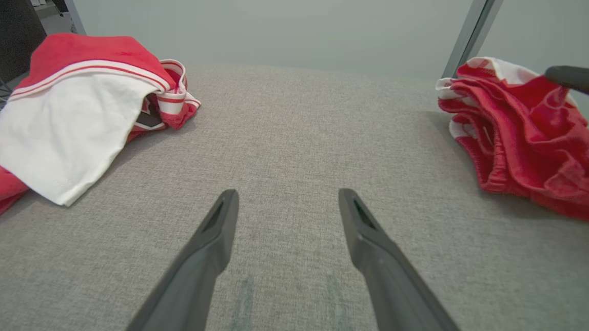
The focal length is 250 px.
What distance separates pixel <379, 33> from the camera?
24.3 inches

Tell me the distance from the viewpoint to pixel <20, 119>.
7.8 inches

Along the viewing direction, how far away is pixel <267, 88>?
12.7 inches

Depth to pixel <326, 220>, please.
6.7 inches

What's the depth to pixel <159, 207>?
6.9 inches

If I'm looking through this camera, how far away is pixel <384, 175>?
7.9 inches

